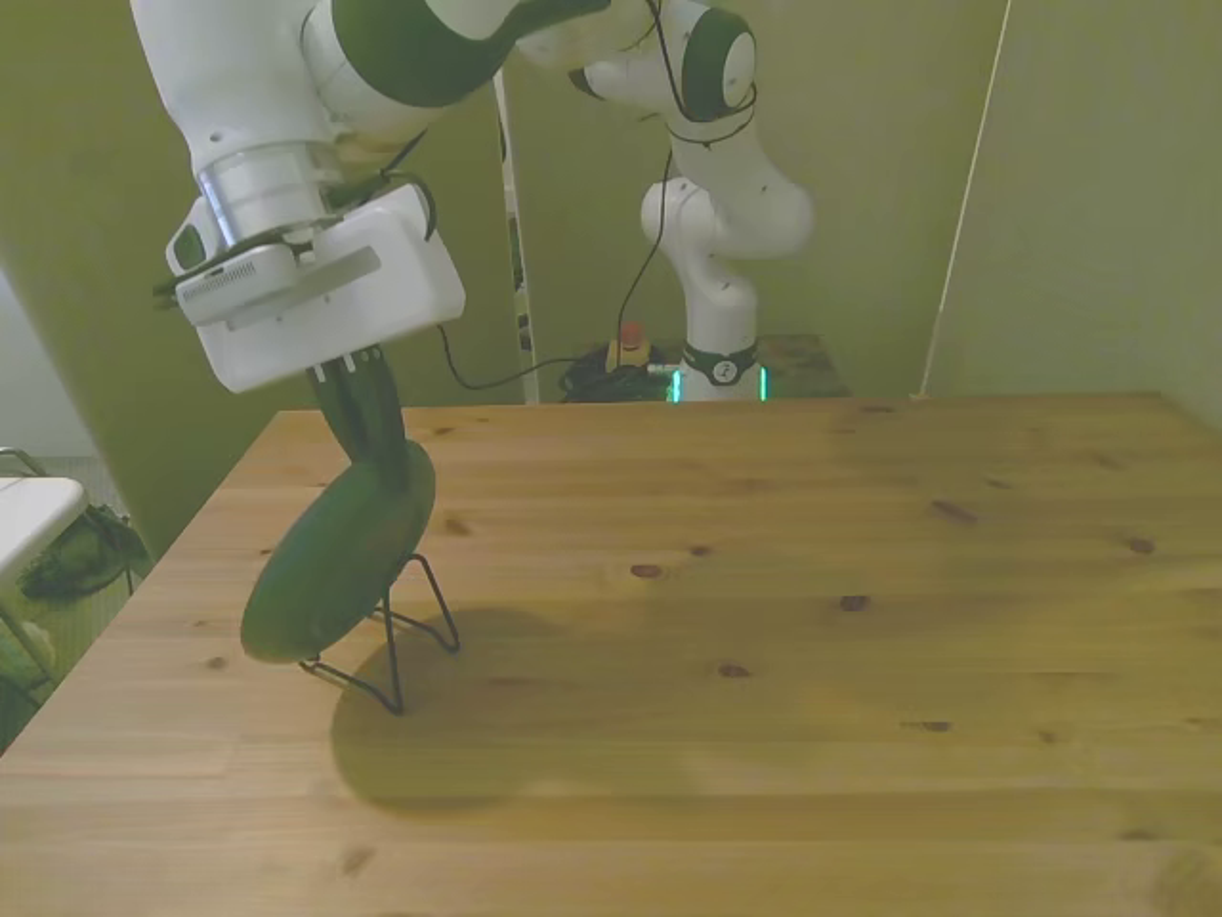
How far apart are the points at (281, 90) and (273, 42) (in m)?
0.026
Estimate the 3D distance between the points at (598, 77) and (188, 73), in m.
0.477
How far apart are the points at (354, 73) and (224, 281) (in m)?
0.155
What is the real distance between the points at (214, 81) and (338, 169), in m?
0.078
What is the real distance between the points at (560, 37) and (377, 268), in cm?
29.6
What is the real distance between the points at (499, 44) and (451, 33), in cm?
4.0
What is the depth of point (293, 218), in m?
0.442
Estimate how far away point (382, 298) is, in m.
0.448
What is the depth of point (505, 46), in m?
0.465
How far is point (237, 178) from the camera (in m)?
0.432
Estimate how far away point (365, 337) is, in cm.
46.4
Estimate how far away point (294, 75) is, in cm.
45.0
